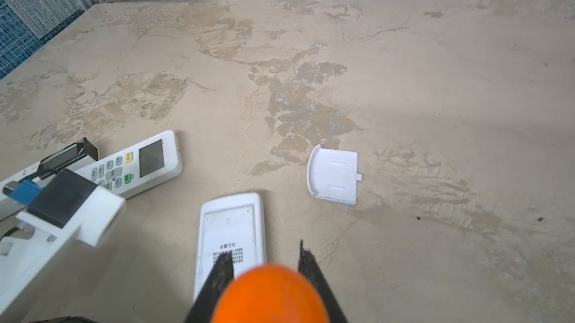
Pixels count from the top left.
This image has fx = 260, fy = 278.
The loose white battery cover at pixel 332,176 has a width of 5 cm.
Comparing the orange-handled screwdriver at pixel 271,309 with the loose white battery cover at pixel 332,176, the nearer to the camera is the orange-handled screwdriver.
